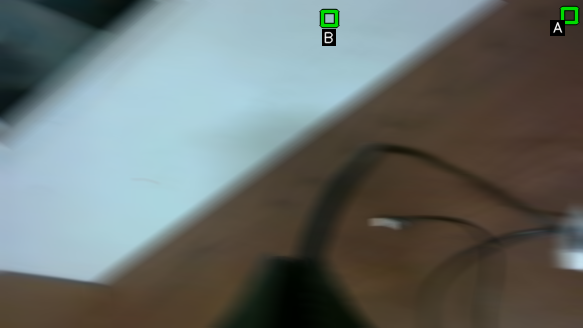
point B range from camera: 19.5 in.
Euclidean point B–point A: 17.3 in.
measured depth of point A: 20.9 in.
